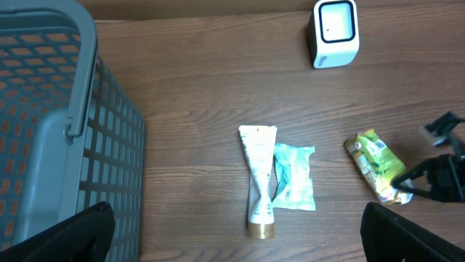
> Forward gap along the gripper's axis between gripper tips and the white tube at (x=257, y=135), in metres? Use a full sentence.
The along-axis distance from the fingertips to the white tube at (x=257, y=135) works out to 0.351 m.
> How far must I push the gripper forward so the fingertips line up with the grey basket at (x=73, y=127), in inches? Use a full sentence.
Projected onto the approach axis, the distance from the fingertips to the grey basket at (x=73, y=127) comes to 5.3 in.
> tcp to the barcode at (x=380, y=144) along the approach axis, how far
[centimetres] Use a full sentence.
Looking down the gripper's axis, the fingertips are behind the barcode at (x=380, y=144) by 31.2 cm.
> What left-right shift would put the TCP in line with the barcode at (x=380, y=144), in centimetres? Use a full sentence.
The lateral move that lines the hand up with the barcode at (x=380, y=144) is 27.3 cm to the right.
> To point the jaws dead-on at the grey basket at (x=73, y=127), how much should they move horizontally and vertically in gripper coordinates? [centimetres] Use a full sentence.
In the gripper's frame, pointing the fingers straight at the grey basket at (x=73, y=127) calls for a shift of 15.5 cm to the left and 2.4 cm down.
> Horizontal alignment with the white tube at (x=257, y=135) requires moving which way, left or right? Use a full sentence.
Relative to the end effector, the white tube at (x=257, y=135) falls on the right.
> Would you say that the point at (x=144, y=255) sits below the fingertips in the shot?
Yes.
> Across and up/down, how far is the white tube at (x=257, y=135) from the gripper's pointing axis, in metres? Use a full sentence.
The alignment correction needed for the white tube at (x=257, y=135) in the end effector's frame is 0.047 m to the right and 0.141 m down.
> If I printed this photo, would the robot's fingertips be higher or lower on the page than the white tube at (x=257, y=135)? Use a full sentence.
In the photo, the robot's fingertips appear lower than the white tube at (x=257, y=135).
